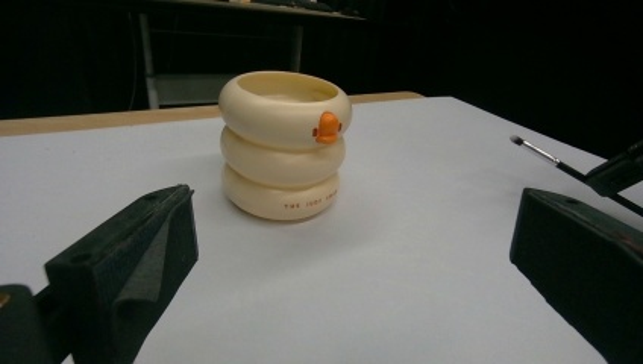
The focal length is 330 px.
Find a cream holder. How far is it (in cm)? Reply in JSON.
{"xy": [287, 109], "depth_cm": 21.9}
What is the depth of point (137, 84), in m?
1.512
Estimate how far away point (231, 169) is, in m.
0.262
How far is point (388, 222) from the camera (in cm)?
28.5
